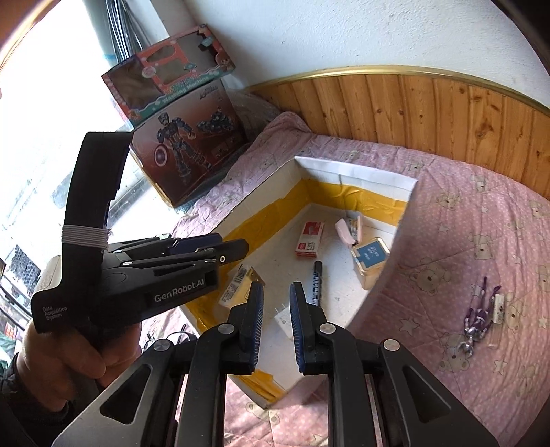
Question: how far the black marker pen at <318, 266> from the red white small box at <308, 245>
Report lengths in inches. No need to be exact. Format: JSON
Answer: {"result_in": 2}

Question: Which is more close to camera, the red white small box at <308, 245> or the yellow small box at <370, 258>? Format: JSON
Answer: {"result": "yellow small box"}

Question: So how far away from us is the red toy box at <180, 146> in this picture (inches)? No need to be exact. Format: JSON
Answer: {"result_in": 26}

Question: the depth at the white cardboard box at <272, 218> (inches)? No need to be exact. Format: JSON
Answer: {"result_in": 15}

